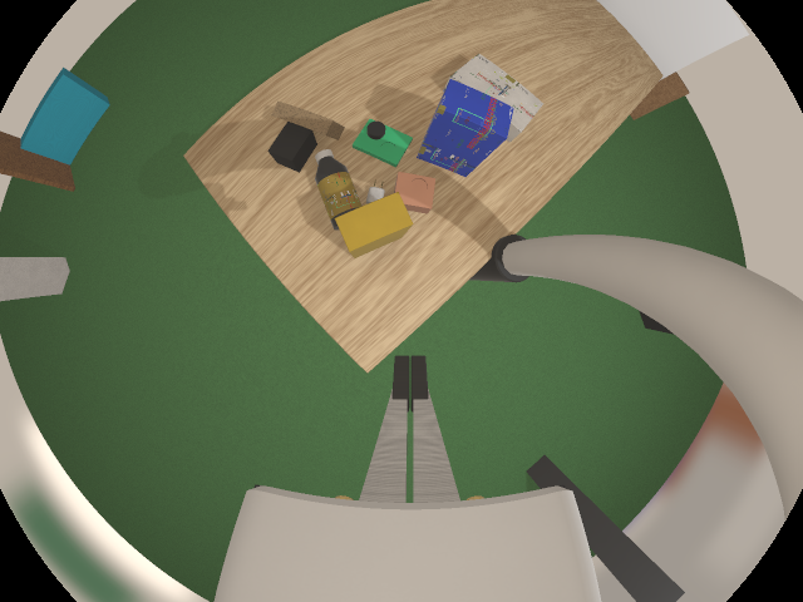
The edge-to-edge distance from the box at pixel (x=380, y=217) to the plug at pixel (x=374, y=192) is 0.7 inches.
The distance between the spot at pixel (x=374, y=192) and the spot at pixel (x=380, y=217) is 5.3 inches.
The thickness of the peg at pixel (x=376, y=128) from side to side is 1.3 inches.
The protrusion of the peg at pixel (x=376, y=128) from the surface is 0.5 inches.
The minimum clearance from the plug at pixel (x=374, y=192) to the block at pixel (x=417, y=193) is 0.6 inches.
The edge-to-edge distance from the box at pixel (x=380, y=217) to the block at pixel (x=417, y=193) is 0.5 inches.
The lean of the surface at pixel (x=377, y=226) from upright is 90 deg.
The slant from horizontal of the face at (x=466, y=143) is 90 deg.
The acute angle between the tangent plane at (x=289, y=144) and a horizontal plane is 0 deg.
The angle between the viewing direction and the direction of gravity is 9 deg.
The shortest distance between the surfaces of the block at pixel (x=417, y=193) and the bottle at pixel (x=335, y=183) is 1.9 inches.
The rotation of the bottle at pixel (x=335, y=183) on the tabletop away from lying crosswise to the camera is 68 deg.
